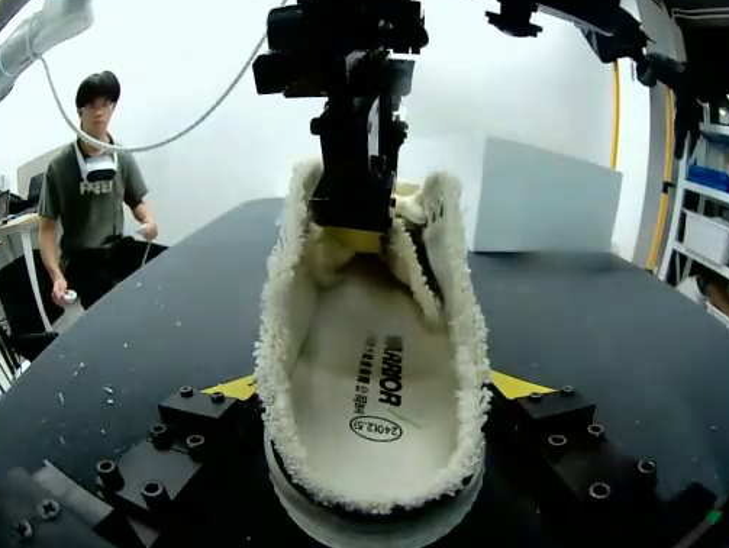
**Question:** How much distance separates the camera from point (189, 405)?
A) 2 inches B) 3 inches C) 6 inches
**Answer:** B) 3 inches

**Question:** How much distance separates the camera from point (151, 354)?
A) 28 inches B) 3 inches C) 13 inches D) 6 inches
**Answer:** D) 6 inches

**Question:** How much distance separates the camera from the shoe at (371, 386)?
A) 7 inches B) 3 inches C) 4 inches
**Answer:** C) 4 inches

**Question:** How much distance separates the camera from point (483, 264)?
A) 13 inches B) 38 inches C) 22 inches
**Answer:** A) 13 inches

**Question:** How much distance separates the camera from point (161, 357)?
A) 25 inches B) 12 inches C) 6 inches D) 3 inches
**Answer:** C) 6 inches

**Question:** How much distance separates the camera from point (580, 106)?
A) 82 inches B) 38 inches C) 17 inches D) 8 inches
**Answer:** B) 38 inches

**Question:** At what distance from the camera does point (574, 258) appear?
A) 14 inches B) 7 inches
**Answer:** A) 14 inches

